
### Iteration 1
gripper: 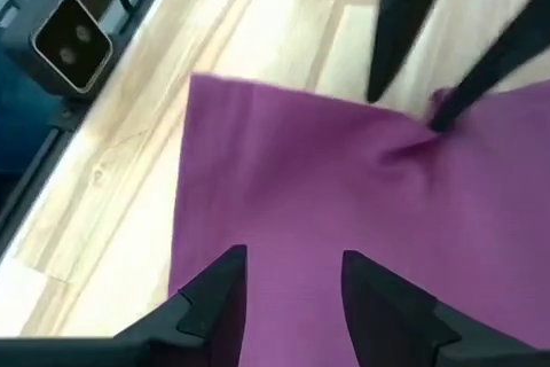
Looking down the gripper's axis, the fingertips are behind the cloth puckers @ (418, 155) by 67 millimeters.
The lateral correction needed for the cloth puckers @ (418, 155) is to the right.

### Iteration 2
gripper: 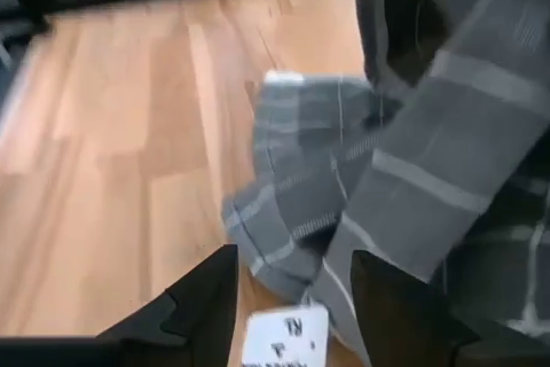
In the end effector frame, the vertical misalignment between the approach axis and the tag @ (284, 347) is 66 millimeters down.

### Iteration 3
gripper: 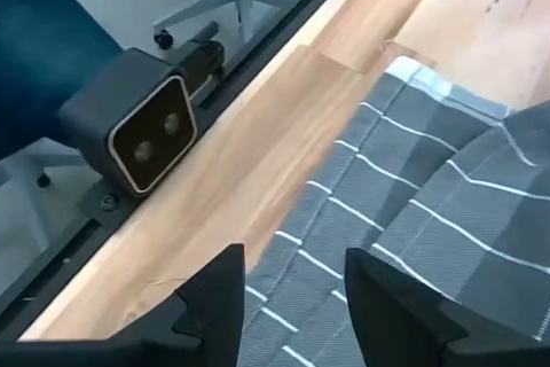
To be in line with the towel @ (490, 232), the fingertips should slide 93 millimeters right.

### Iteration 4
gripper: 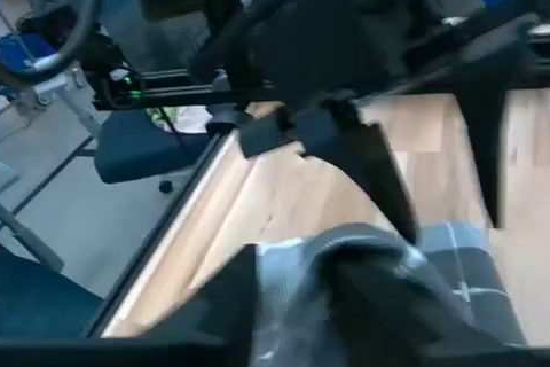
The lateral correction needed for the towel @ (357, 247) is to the right.
